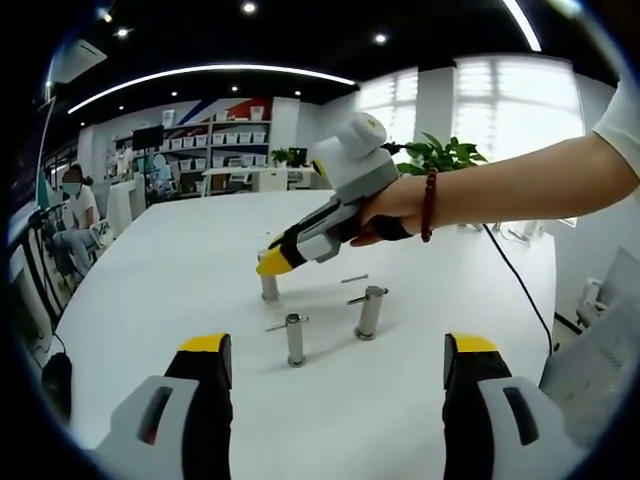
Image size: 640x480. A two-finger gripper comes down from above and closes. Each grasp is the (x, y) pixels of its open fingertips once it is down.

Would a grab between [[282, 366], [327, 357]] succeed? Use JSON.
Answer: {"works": false, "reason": "misses"}

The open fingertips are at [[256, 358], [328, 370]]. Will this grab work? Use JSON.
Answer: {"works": false, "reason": "misses"}

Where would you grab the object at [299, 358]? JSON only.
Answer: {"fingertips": [[264, 332], [331, 348]]}

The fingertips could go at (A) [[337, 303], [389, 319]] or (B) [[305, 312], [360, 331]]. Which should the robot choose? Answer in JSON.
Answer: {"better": "A", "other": "misses"}

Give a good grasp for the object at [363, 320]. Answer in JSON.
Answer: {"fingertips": [[331, 314], [395, 307]]}

